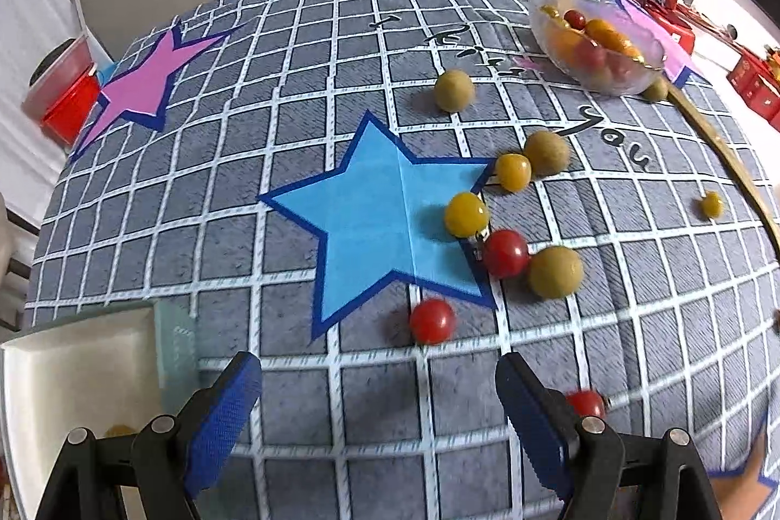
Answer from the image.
**Is the red tomato @ (431, 321) found to the left or right of the green-brown fruit @ (554, 271) in this wrist-cam image?**
Left

**Can you tell me if the yellow tomato @ (466, 214) is too wide for a gripper that opens to 0.4 inches? True or false?**
True

**Which direction in the image, down or up, should the red tomato @ (431, 321) be moved toward the yellow tomato @ (466, 214)?**
Up

**In the wrist camera's frame, what's the left/right, up/down and forward/back translation from the yellow tomato @ (466, 214) to the green-brown fruit @ (554, 271)?**
1.4 inches to the right, 1.0 inches down and 0.7 inches back

